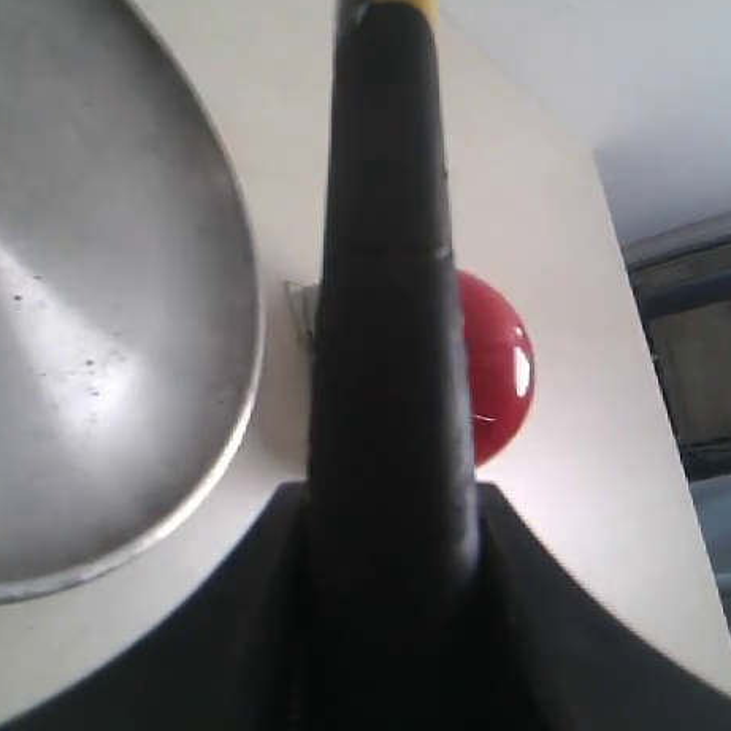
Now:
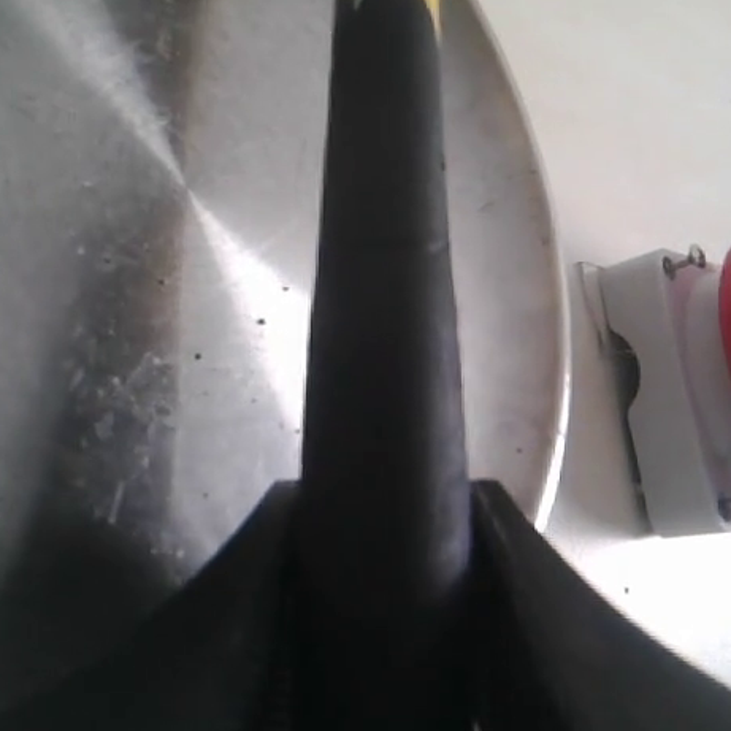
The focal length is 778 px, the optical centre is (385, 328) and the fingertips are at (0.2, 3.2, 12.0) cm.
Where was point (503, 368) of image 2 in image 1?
[213, 345]
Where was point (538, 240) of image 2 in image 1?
[243, 258]
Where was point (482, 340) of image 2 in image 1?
[199, 325]
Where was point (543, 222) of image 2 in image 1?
[246, 246]
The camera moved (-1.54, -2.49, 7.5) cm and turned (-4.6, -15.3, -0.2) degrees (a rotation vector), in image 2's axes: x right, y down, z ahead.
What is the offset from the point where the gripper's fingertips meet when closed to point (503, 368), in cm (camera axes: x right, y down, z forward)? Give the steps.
Same point in image 1: (213, 345)
Lens distortion: small
With the camera's turn undone = (213, 345) rotated by (4.6, 15.3, 0.2) degrees = (424, 282)
Shift in y = 282 - 368 = -86 px
Pixels from centre = 282 - 328 = -46 px
Depth = (focal length * move down - pixels from centre * move ahead) / shift = (778 * (-2.49) - (-46) * 7.5) / (-86) = (-1937.22 - (-345)) / (-86) = -1592.22 / (-86) = 18.5 cm
Right of the camera = (x - centre x) * depth / focal length = (503 - 385) * 18.5 / 778 = 2.8 cm
Down from the camera = (y - centre y) * depth / focal length = (368 - 328) * 18.5 / 778 = 1.0 cm
From the fingertips = (right, down, depth) - fingertips = (2.8, 1.0, 18.5) - (0.2, 3.2, 12.0) = (2.6, -2.2, 6.5) cm
Between the fingers? no
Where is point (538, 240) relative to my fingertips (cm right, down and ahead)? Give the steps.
Same point in image 1: (243, 258)
Lens distortion: small
With the camera's turn undone = (243, 258) rotated by (4.6, 15.3, 0.2) degrees = (453, 195)
Shift in x = 453 - 538 = -85 px
Pixels from centre = 453 - 385 = 68 px
Depth = (focal length * move right - pixels from centre * move ahead) / shift = (778 * (-1.54) - 68 * 7.5) / (-85) = (-1198.12 - 510) / (-85) = -1708.12 / (-85) = 20.1 cm
Right of the camera = (x - centre x) * depth / focal length = (538 - 385) * 20.1 / 778 = 4.0 cm
Down from the camera = (y - centre y) * depth / focal length = (240 - 328) * 20.1 / 778 = -2.3 cm
From the fingertips = (right, down, depth) - fingertips = (4.0, -2.3, 20.1) - (0.2, 3.2, 12.0) = (3.8, -5.5, 8.1) cm
Between the fingers? no
